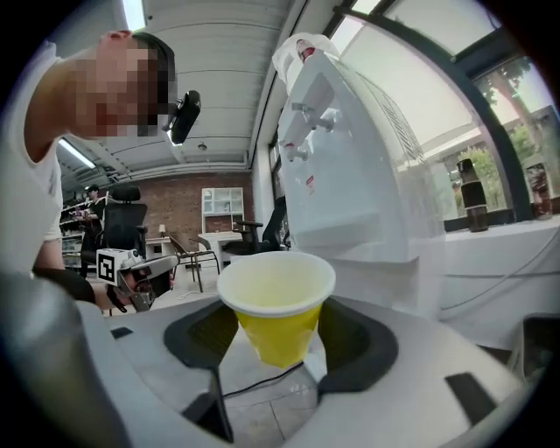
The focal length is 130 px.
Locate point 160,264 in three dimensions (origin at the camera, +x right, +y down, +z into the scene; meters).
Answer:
(-0.257, 0.081, 0.219)

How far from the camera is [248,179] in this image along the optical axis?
3.458 metres

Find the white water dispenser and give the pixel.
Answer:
(337, 175)

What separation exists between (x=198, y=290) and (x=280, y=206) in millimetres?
1356

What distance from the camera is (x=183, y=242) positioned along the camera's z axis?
1397 millimetres

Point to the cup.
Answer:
[276,302]

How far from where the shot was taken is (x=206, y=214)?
2.883 meters

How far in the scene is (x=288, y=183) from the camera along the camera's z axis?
1.223 ft

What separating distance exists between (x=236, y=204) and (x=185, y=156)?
1898 mm

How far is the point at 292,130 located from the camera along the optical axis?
0.298 m

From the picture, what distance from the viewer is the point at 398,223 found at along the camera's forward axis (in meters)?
0.102

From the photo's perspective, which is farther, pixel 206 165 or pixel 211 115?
pixel 206 165

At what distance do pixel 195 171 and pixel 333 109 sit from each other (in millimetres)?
3866

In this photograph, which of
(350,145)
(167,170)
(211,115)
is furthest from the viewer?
(167,170)

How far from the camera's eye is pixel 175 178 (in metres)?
2.869

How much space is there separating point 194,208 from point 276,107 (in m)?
2.862

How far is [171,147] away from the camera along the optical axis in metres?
2.152

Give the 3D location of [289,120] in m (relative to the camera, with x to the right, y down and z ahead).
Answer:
(0.022, -0.281, 0.291)

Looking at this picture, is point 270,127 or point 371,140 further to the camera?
point 270,127
